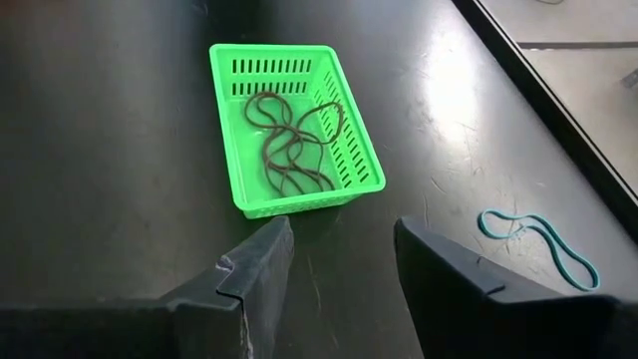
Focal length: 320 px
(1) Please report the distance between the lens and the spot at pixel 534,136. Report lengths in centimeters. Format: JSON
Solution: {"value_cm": 41.7}
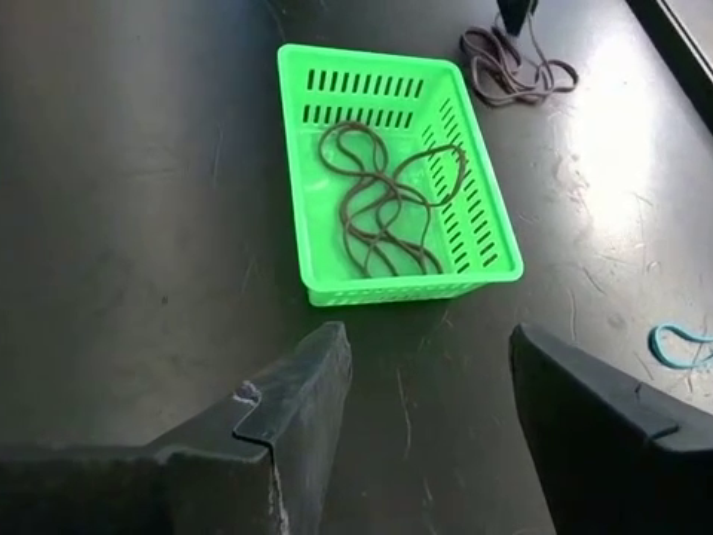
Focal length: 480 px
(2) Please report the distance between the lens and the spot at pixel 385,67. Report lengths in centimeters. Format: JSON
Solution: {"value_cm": 29.5}
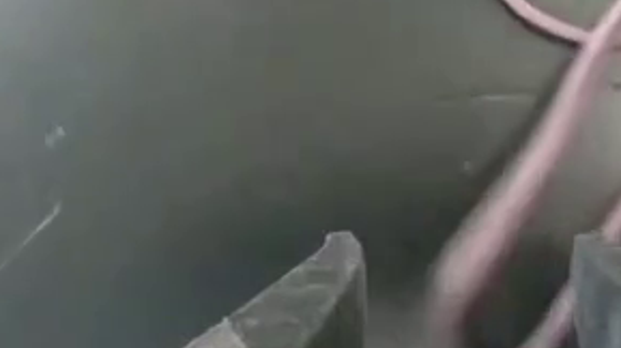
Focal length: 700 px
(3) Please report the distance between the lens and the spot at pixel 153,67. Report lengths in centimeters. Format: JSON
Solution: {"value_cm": 12.2}
